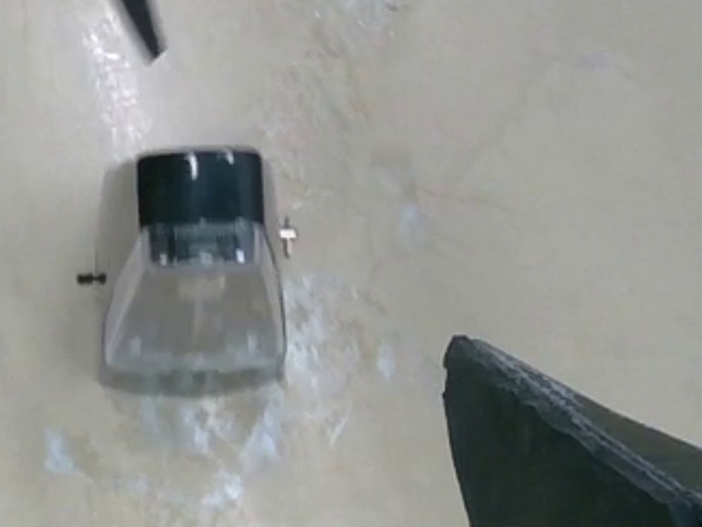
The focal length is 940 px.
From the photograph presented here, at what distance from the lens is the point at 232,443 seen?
0.465 meters

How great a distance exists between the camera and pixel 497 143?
0.515 metres

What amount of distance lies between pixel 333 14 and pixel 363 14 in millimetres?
16

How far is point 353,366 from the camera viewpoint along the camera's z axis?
48.3cm

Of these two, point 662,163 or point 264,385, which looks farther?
point 662,163

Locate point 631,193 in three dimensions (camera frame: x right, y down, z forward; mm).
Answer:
(143, -37, 525)

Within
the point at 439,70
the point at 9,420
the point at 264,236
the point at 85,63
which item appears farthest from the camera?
the point at 439,70

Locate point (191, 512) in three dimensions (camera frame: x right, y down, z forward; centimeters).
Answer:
(-7.9, 12.2, 45.6)

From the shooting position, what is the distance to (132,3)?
25.6 cm

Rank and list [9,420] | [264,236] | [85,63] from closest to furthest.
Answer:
1. [264,236]
2. [9,420]
3. [85,63]

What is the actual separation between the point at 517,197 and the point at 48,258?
0.245 m

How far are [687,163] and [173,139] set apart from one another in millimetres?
272

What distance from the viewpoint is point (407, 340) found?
0.490m

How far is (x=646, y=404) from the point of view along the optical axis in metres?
0.508

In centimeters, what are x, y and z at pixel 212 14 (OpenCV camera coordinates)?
(-7.5, -13.4, 49.6)

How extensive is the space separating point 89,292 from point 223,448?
103mm

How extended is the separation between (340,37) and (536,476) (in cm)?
41.9

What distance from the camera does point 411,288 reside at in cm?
49.4

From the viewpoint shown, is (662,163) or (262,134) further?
(662,163)

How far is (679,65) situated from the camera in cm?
54.1

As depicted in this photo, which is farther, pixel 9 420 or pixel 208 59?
pixel 208 59

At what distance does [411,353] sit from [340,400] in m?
0.044

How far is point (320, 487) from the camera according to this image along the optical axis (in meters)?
0.470
